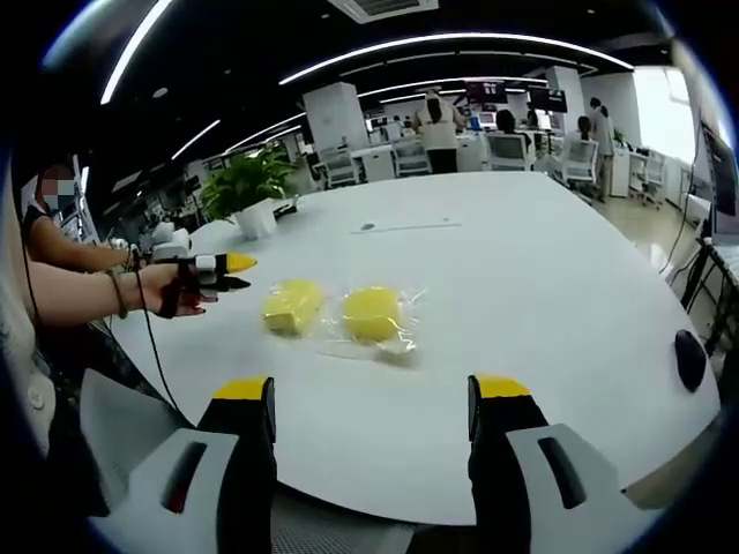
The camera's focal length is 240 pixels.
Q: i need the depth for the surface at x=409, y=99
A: The depth is 16.7 feet.
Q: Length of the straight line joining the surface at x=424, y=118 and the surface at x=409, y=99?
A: About 12.9 feet.
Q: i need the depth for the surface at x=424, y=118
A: 7.5 feet, roughly.
